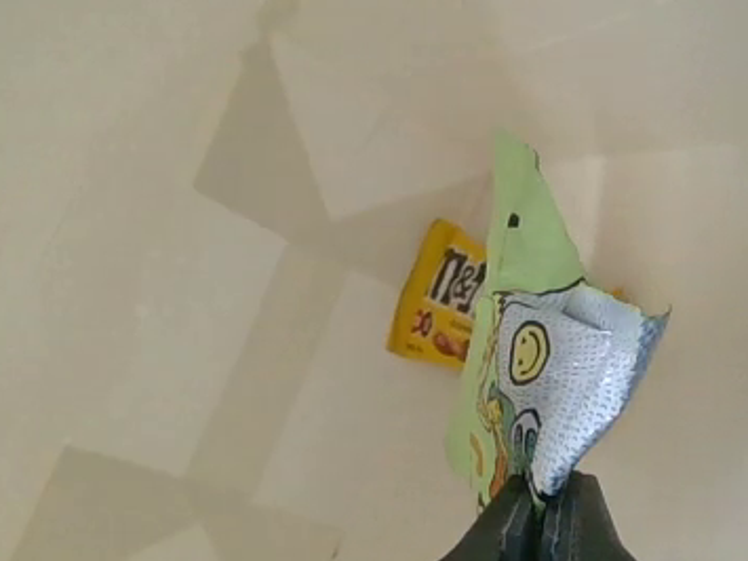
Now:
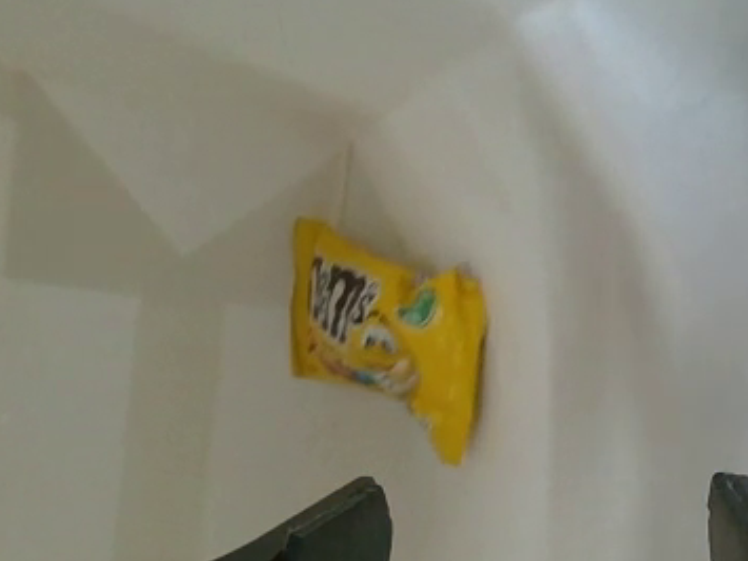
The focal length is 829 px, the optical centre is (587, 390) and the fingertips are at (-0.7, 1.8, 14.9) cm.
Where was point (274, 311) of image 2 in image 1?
[387, 289]
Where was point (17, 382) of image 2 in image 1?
[161, 283]
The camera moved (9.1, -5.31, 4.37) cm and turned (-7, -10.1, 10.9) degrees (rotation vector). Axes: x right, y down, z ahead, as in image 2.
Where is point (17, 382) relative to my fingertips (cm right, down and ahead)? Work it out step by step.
In image 1: (161, 283)
Lens distortion: small
With the camera's turn undone = (161, 283) rotated by (7, 10.1, -10.9) degrees = (305, 255)
Parallax in x = 305 - 17 = 288 px
Pixels from centre = 305 - 587 = -282 px
Depth = (focal length · move right - pixels from centre · move ahead) / parallax = (829 · 9.1 - (-282) · 4.37) / 288 = (7543.9 - (-1232.34)) / 288 = 8776.24 / 288 = 30.5 cm
Right of the camera ≈ -21.2 cm
Down from the camera ≈ -0.3 cm
From the fingertips = (right, down, depth) - fingertips = (-21.2, -0.3, 30.5) - (-0.7, 1.8, 14.9) = (-20.5, -2.1, 15.6) cm
If I closed now, would that point be between the fingertips? no
